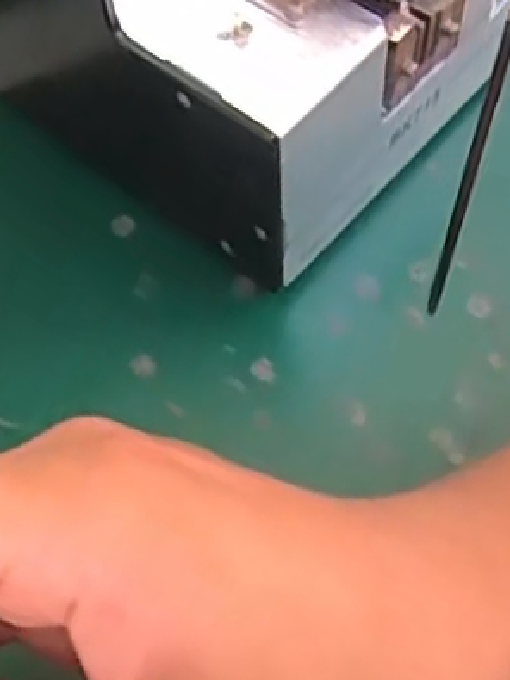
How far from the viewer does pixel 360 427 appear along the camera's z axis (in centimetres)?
30.7

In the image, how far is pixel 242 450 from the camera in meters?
0.308

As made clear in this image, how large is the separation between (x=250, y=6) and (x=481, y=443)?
136 millimetres

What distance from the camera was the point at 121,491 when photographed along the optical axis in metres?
0.184

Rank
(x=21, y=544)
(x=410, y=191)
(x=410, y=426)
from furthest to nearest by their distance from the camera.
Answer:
(x=410, y=191) → (x=410, y=426) → (x=21, y=544)

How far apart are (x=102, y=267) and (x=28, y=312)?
2.7 cm

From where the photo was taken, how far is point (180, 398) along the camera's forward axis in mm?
314

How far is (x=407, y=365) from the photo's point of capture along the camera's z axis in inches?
12.35

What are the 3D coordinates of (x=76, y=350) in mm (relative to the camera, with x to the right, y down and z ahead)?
(-54, 3, 324)

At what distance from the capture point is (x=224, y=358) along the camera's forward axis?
32.0 centimetres

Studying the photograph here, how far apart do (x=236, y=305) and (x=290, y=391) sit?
3.3 cm

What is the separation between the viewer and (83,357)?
32.3cm

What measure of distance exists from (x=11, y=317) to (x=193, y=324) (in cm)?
5.7

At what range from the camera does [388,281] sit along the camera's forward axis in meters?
0.329

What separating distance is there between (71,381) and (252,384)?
0.054 metres

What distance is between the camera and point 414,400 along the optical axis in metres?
0.309

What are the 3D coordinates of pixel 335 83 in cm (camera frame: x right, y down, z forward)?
(2.0, -6.5, 26.8)

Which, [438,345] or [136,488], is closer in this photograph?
[136,488]

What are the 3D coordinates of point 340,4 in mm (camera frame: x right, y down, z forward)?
(23, -89, 276)

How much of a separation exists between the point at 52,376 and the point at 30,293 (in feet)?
0.105

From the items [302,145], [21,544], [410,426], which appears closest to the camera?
[21,544]

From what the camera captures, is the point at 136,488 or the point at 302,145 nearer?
the point at 136,488
